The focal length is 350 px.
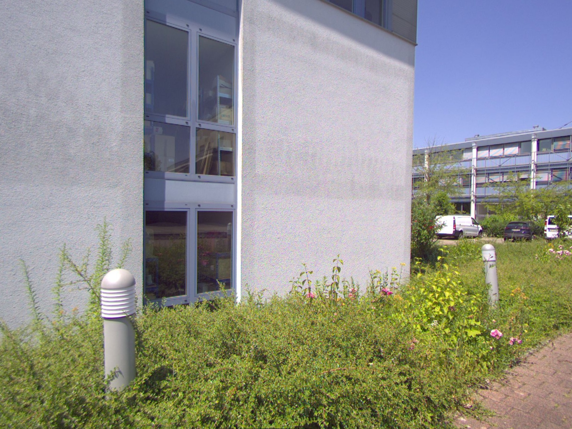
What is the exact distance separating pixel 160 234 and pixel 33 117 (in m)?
5.55

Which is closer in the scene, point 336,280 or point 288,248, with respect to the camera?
point 288,248

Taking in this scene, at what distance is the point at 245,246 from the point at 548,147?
137ft

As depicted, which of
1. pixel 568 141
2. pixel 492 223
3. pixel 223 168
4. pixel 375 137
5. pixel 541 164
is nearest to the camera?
pixel 223 168

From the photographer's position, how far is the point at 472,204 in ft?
142

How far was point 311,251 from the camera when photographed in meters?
8.22

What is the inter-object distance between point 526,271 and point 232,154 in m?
6.10

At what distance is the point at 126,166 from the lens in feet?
18.9

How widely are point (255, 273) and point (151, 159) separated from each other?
2980mm

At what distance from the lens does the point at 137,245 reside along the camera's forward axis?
586cm

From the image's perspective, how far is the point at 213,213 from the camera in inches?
319

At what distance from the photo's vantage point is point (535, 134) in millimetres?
38208

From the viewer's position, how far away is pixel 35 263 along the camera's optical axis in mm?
5006

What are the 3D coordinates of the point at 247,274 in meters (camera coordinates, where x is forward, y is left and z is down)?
(7.20, 0.81, 1.19)

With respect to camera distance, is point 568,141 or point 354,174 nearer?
point 354,174

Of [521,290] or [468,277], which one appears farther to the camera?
[468,277]

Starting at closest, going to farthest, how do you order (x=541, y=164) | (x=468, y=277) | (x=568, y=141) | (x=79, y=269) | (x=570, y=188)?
(x=79, y=269), (x=468, y=277), (x=570, y=188), (x=541, y=164), (x=568, y=141)

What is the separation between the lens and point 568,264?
25.2 ft

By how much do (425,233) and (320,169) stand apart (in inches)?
371

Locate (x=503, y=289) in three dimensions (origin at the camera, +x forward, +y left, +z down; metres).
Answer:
(5.46, -3.31, 1.09)

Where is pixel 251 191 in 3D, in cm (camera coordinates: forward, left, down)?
(720, 71, -45)

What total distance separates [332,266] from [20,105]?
22.1 feet

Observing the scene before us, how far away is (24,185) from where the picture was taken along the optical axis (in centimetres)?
493
